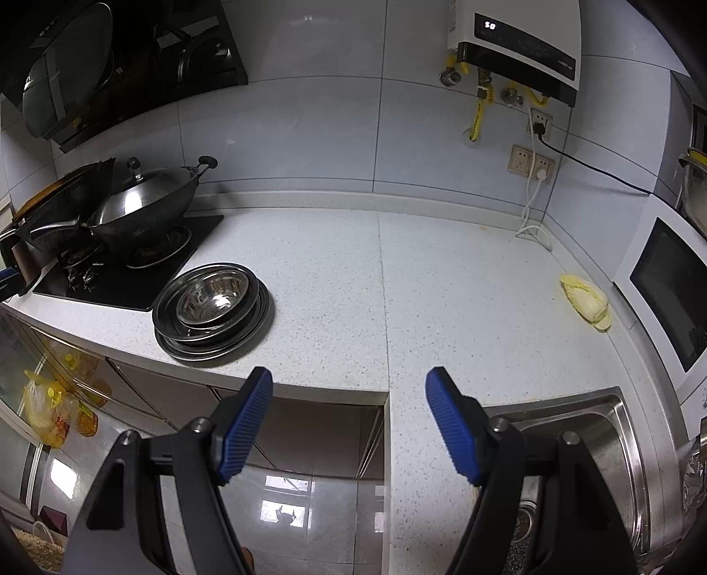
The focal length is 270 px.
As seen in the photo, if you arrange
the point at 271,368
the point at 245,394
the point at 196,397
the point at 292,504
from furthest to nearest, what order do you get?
the point at 292,504 > the point at 196,397 > the point at 271,368 > the point at 245,394

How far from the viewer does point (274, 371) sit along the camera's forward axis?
0.35m

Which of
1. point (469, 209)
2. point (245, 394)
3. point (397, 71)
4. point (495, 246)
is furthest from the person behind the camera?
point (469, 209)

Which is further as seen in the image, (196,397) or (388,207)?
(388,207)

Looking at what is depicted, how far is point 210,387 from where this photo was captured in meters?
0.40

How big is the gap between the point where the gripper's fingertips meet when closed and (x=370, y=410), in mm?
303

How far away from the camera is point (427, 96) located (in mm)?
529

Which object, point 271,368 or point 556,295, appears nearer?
point 271,368

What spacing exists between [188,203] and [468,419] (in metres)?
0.67

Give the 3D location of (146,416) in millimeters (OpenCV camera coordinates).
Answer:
(-666, 382, 637)

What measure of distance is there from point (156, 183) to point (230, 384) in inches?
17.73

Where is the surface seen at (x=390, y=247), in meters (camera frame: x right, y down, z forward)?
(0.090, -0.119, 0.606)

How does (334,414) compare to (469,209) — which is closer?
(334,414)

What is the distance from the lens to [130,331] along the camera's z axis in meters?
0.38

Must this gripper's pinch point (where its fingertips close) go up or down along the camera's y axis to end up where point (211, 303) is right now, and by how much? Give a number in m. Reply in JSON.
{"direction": "up", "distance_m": 0.029}

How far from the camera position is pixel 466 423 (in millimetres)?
76

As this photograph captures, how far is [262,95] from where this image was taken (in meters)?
0.54

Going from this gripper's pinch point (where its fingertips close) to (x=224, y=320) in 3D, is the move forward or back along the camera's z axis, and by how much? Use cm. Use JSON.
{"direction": "forward", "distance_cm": 22.4}

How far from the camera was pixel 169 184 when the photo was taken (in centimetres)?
45.4

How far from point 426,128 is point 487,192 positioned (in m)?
0.26

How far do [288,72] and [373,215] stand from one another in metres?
0.47

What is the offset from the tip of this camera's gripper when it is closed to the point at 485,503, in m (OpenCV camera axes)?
(0.031, 0.012, -0.084)

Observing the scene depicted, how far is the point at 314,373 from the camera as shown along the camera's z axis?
0.36 m

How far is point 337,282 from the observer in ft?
1.64

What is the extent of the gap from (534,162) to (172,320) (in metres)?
0.95

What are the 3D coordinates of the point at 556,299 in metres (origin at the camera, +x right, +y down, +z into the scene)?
(0.477, 0.000, 0.501)

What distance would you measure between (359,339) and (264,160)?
584 millimetres
